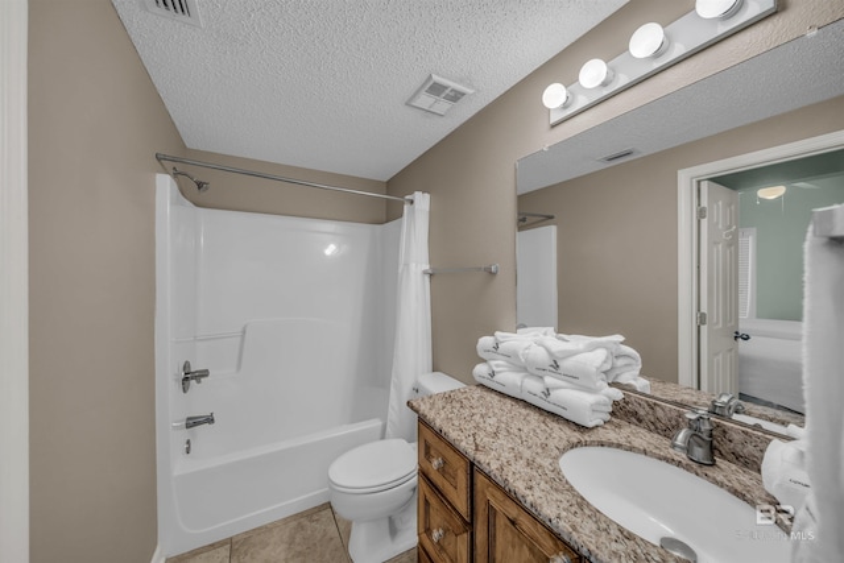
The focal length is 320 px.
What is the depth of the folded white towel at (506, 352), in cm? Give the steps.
Opposite edges: (478, 339), (527, 346)
True span ≈ 20.9 cm
Apparent span = sqrt((527 - 478)^2 + (346 - 339)^2) = 49 px
Distance = focal length * true span / apparent span = 320 * 20.9 / 49 = 136.5 cm
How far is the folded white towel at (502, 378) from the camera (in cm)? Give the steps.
Opposite edges: (472, 372), (522, 385)
True span ≈ 20.9 cm
Apparent span = sqrt((522 - 472)^2 + (385 - 372)^2) = 52 px
Distance = focal length * true span / apparent span = 320 * 20.9 / 52 = 128.6 cm
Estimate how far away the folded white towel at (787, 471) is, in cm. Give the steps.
Opposite edges: (795, 440), (795, 511)
True span ≈ 14.3 cm
Apparent span = 511 - 440 = 71 px
Distance = focal length * true span / apparent span = 320 * 14.3 / 71 = 64.5 cm
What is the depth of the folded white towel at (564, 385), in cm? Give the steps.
Opposite edges: (542, 379), (623, 395)
True span ≈ 26.8 cm
Apparent span = sqrt((623 - 542)^2 + (395 - 379)^2) = 83 px
Distance = focal length * true span / apparent span = 320 * 26.8 / 83 = 103.3 cm
